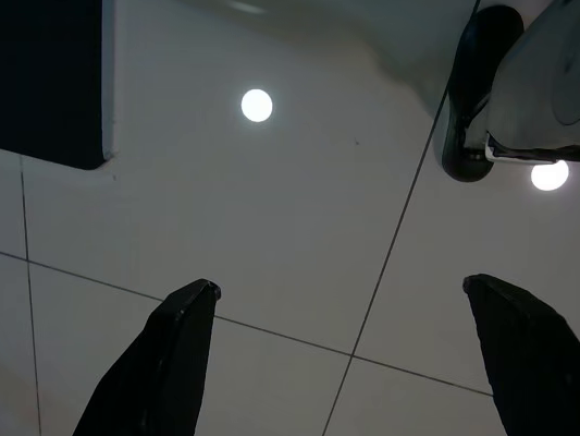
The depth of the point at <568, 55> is 0.203 metres.
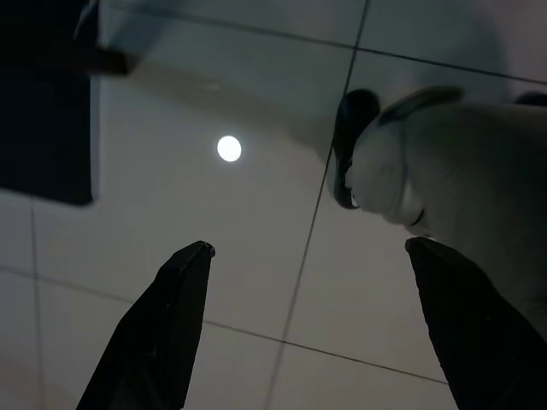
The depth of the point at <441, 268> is 0.090 metres.
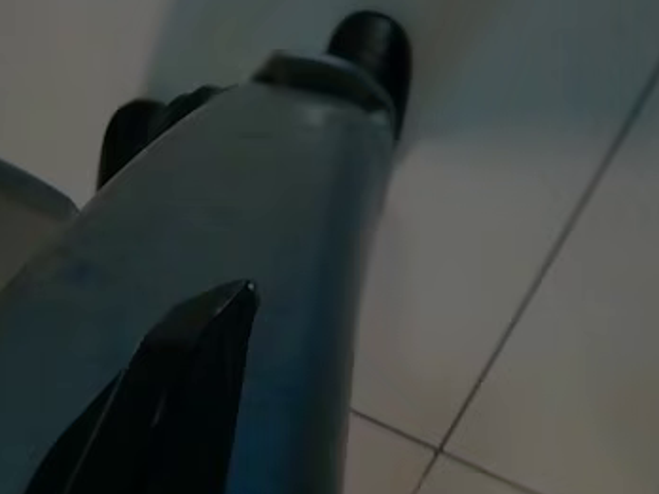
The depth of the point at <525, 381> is 0.646 metres.
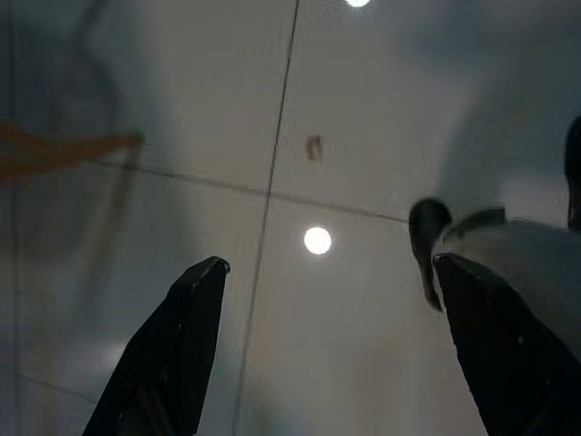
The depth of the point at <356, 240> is 0.668 metres.
